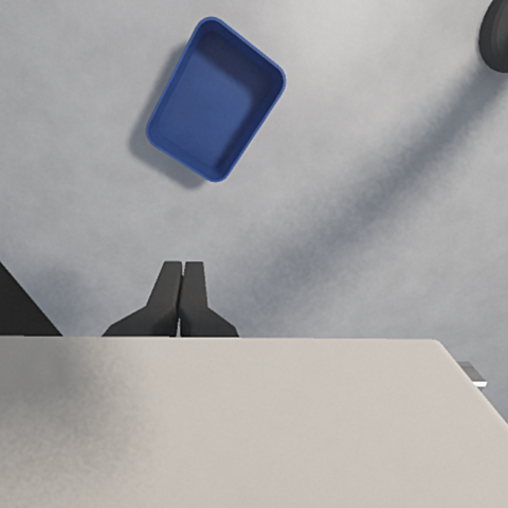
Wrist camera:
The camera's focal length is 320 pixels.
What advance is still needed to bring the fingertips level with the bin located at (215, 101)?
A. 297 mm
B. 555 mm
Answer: A.
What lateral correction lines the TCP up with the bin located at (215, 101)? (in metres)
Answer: Right by 0.012 m.
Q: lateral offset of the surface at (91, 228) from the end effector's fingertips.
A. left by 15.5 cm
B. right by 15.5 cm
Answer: A.
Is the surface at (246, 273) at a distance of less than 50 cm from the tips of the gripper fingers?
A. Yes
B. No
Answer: A.
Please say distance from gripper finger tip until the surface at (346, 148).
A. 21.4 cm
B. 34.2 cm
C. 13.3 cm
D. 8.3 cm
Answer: B.
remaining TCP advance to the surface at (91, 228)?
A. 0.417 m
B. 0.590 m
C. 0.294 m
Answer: C.
